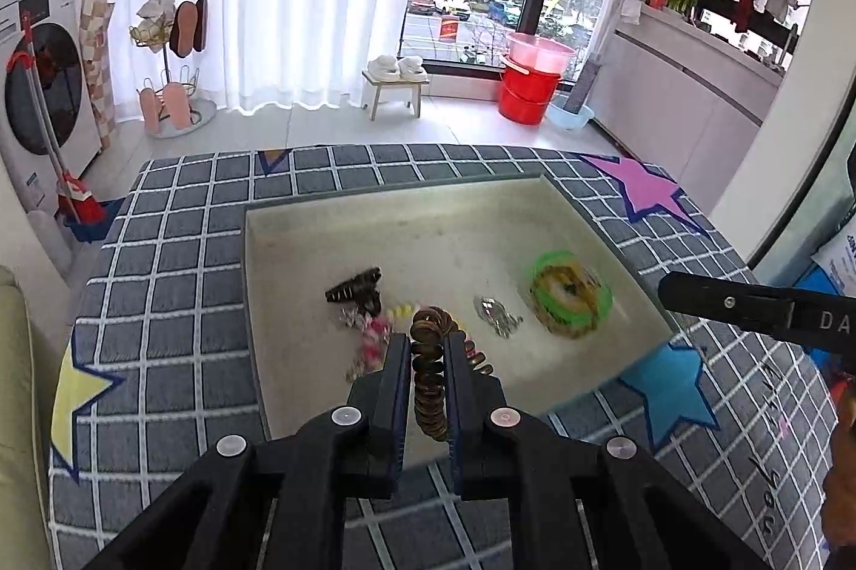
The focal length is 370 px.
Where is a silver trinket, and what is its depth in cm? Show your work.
Pixel: (495, 316)
Opposite edges: (474, 301), (516, 330)
Apparent size = sqrt((516 - 474)^2 + (330 - 301)^2) = 51 px
Physical size: about 3.8 cm
Distance = focal length * physical size / apparent size = 370 * 3.8 / 51 = 27.6 cm
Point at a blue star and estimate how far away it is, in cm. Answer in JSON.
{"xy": [673, 392], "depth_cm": 23.9}
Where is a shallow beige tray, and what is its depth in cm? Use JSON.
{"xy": [315, 258], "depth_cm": 28.0}
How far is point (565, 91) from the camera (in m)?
2.037
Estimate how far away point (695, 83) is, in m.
1.286
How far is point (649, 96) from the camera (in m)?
1.583
